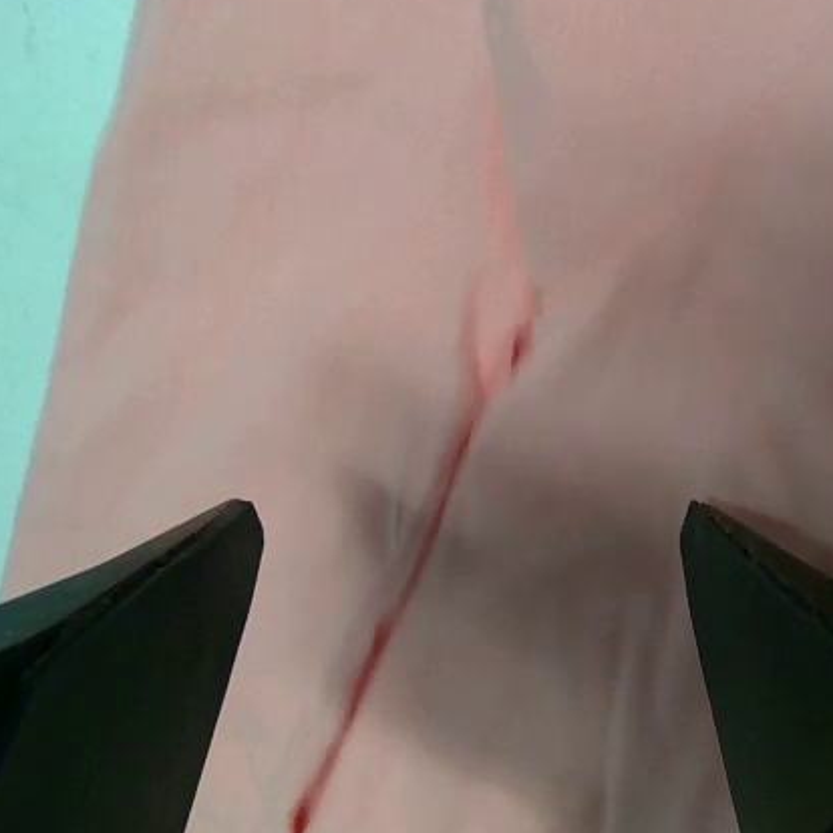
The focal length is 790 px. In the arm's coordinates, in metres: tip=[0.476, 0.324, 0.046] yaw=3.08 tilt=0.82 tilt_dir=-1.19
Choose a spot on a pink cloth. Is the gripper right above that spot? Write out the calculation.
Pink cloth: at (813, 200)
Where the gripper would land: (525, 490)
Error right in the picture ~ 0.055 m
Error up in the picture ~ 0.060 m
Picture right, in the arm's axes = (cos(yaw), sin(yaw)) = (cos(3.08), sin(3.08)) = (-0.998, 0.062)
Picture up, in the arm's axes = (-sin(yaw), cos(yaw)) = (-0.062, -0.998)
Move = error right * picture right + error up * picture up = 0.055 * (-0.998, 0.062) + 0.060 * (-0.062, -0.998) = (-0.059, -0.056) m
New position = tip + move = (0.476, 0.324) + (-0.059, -0.056) = (0.417, 0.268) m
Length of the move = sqrt((-0.059)**2 + (-0.056)**2) = 0.081 m
Lined up (within 0.02 m)? 0.081 >= 0.02, so no
